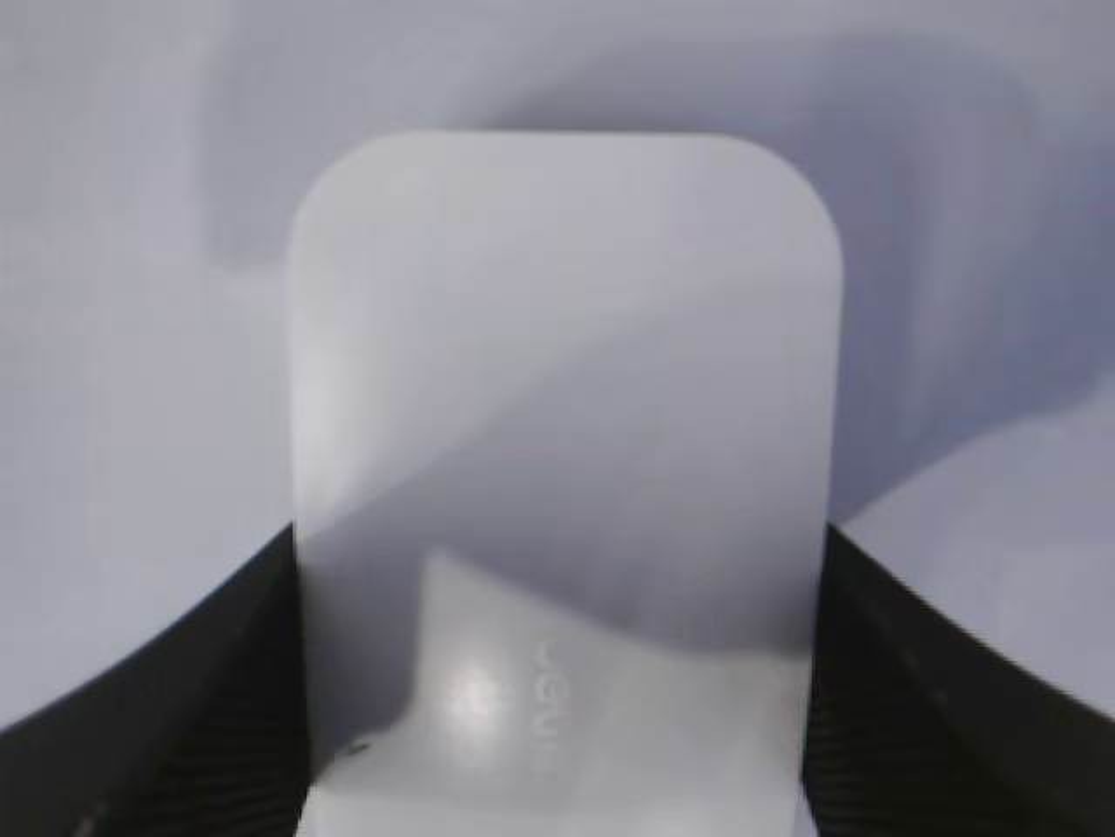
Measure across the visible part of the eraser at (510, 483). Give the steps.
Real span ≈ 6.1 cm
Endpoints: (293, 483), (828, 483)
Span in pixels = 828 - 293 = 535 px
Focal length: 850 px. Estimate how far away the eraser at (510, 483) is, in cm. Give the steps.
Distance = focal length · real span / span in pixels = 850 · 6.1 / 535 = 9.7 cm
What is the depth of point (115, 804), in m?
0.06
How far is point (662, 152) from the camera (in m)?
0.09
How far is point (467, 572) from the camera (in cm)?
10.0
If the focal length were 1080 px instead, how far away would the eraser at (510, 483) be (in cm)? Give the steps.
Distance = focal length · real span / span in pixels = 1080 · 6.1 / 535 = 12.3 cm
